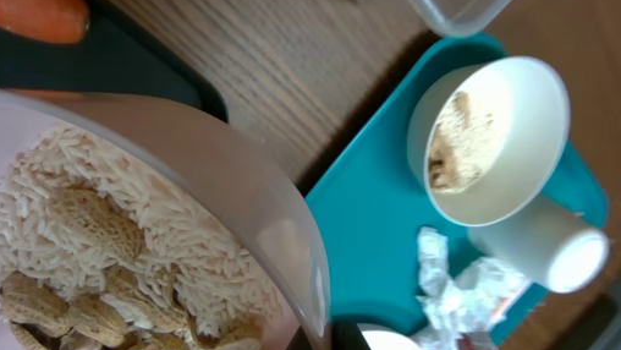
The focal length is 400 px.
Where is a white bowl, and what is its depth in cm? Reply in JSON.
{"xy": [516, 81], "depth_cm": 26.9}
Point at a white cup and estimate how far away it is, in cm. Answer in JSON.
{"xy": [543, 241], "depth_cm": 29.8}
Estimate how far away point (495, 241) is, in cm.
33.3
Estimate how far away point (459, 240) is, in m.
0.360
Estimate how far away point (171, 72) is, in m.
0.223
